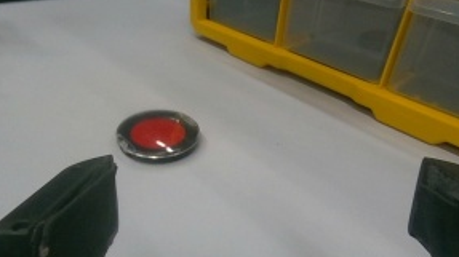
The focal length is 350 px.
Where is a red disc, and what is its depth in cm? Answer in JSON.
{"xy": [159, 133], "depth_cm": 25.8}
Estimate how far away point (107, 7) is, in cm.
54.3
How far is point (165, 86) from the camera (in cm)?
33.7
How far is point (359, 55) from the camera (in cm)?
31.2
